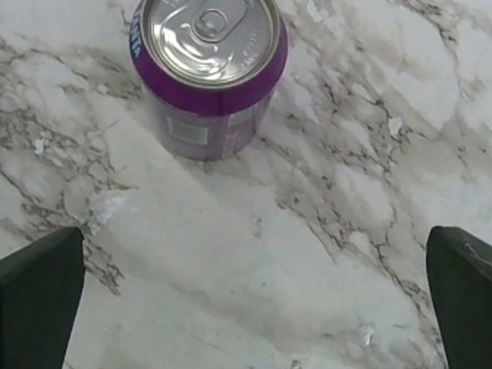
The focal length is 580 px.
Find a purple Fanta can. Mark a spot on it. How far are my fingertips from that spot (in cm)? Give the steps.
Where the fingertips would meet: pixel (255, 237), depth ≈ 14.9 cm
Purple Fanta can: pixel (209, 37), depth ≈ 22.3 cm
Ahead = object depth − fingertip depth = 22.3 − 14.9 = 7.4 cm
Right of the fingertips ≈ -2.1 cm
Down from the fingertips ≈ -6.8 cm
Total distance = √(ahead² + right² + down²) = √(7.4² + (-2.1)² + (-6.8)²) = 10.3 cm
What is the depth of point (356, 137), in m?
0.345
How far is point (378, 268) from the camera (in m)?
0.332
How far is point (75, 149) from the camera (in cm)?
32.0
